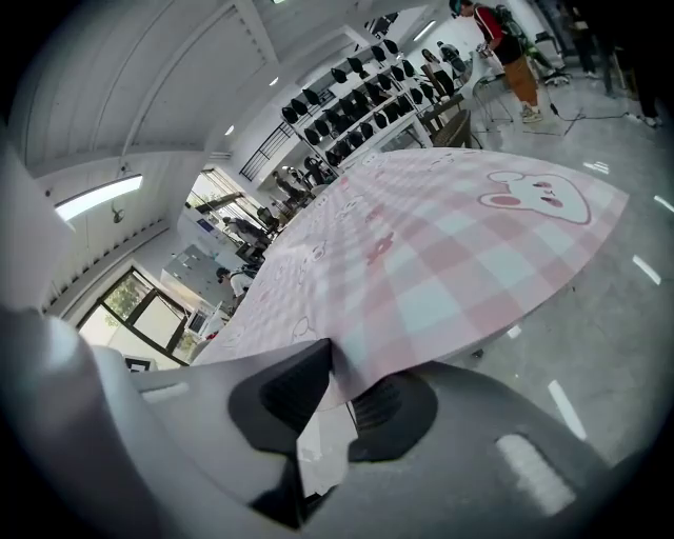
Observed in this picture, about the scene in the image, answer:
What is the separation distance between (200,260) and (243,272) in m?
1.150

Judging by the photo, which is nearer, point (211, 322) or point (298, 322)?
point (298, 322)

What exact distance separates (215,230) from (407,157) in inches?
196.31

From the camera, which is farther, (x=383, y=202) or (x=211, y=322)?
(x=211, y=322)

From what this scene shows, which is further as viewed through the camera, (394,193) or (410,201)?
(394,193)

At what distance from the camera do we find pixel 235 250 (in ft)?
13.151

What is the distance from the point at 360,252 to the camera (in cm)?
16.7

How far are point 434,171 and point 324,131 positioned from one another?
2217 mm

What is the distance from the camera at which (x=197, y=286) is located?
2196 mm

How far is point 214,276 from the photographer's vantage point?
2.603 m

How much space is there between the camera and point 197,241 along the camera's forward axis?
306.7 cm

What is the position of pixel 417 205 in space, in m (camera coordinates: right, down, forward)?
(0.093, -0.067, 0.168)

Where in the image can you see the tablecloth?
(453, 254)

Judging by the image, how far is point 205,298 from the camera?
2226 millimetres

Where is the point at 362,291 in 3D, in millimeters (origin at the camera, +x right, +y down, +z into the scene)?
(22, 24, 135)

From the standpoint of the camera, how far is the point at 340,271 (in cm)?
17.0

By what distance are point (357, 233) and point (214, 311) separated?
256.6 centimetres

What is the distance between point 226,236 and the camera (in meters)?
3.988
